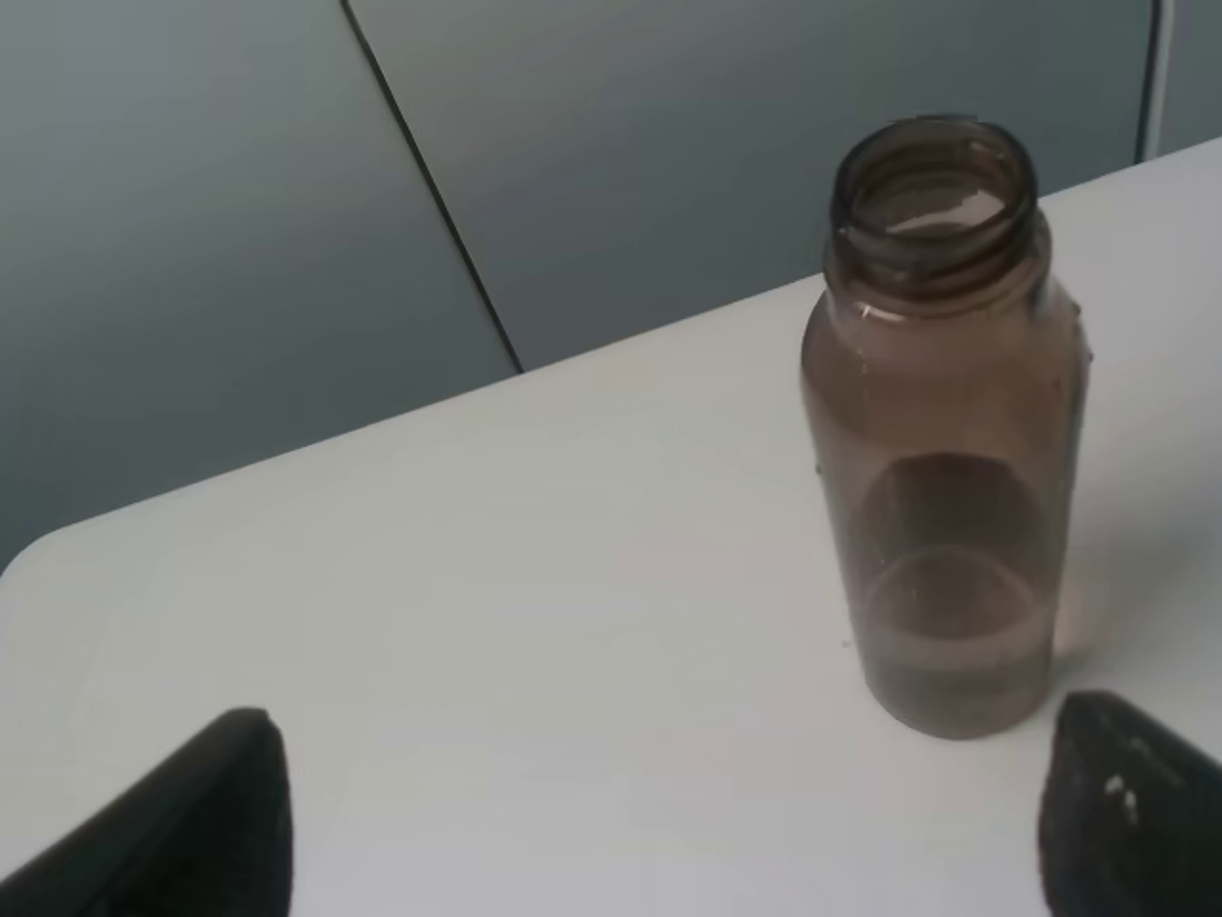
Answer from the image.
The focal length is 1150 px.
grip width for the bottle at 948,478 = 6.6 centimetres
the bottle at 948,478 depth value = 27.1 centimetres
